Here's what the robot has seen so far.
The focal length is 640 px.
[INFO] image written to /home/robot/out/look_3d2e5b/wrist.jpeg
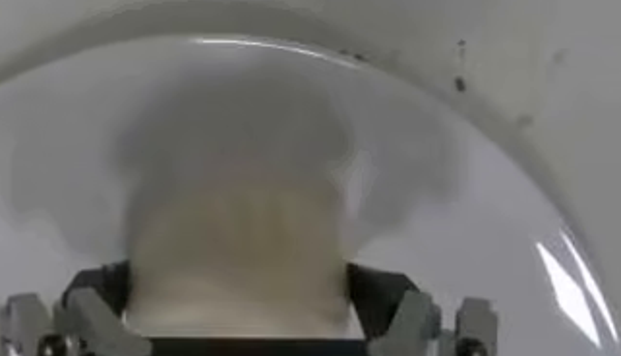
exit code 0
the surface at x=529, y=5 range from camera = 28.6 centimeters.
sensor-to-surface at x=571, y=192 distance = 28.6 centimeters.
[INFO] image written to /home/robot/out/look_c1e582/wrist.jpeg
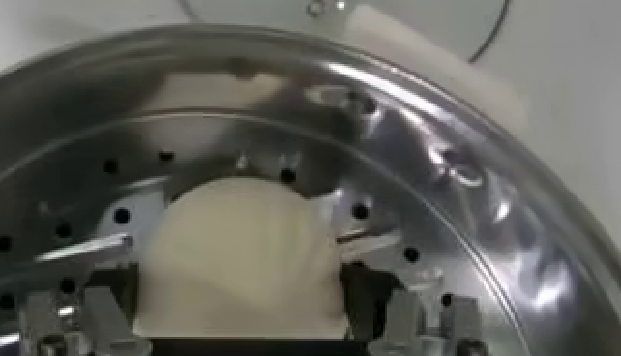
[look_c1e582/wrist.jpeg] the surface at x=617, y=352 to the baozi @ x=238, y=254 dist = 12.7 centimeters.
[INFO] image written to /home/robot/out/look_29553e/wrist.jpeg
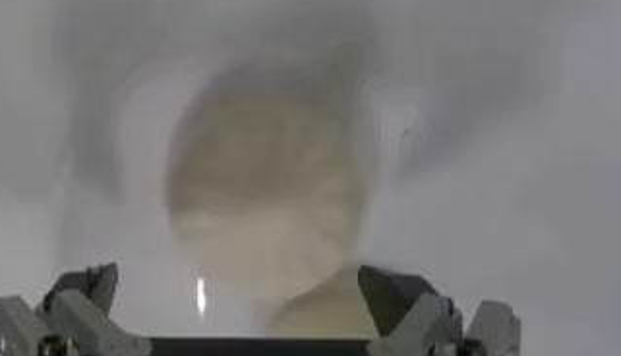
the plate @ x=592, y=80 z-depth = 30.1 centimeters.
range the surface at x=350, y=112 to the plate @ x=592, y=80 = 10.9 centimeters.
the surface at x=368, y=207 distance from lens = 28.7 centimeters.
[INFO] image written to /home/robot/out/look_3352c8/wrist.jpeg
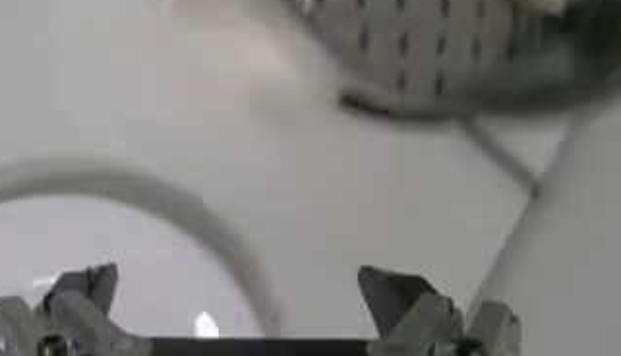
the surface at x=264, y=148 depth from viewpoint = 49.6 centimeters.
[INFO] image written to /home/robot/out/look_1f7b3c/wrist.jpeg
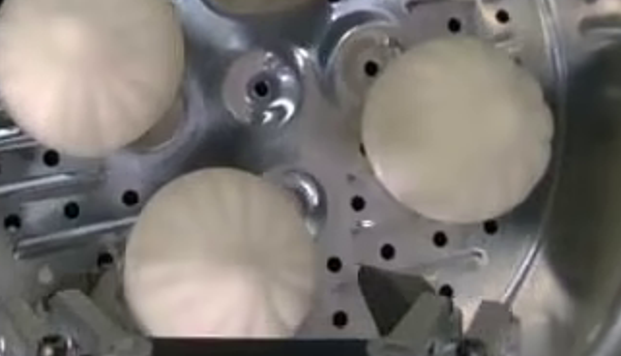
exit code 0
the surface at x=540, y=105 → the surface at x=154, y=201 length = 15.3 centimeters.
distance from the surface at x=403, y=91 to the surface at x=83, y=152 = 12.8 centimeters.
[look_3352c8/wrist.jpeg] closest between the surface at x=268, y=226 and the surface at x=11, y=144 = The surface at x=11, y=144.
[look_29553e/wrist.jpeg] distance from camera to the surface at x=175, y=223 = 26.6 centimeters.
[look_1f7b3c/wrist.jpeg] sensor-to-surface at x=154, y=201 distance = 23.7 centimeters.
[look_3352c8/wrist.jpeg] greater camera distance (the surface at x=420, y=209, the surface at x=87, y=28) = The surface at x=420, y=209.
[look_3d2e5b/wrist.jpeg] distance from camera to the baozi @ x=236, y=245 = 23.5 centimeters.
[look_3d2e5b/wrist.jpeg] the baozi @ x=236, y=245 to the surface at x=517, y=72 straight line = 14.0 centimeters.
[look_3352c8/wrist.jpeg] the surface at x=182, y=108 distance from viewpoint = 46.6 centimeters.
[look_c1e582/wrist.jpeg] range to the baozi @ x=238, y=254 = 23.6 centimeters.
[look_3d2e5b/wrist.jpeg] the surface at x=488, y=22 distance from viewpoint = 28.1 centimeters.
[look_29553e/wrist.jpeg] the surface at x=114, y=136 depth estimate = 25.2 centimeters.
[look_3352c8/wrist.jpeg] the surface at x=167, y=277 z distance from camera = 46.8 centimeters.
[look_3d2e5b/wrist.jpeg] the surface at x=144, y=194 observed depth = 22.9 centimeters.
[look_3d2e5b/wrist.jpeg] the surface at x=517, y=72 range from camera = 28.3 centimeters.
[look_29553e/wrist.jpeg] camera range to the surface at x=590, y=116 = 30.3 centimeters.
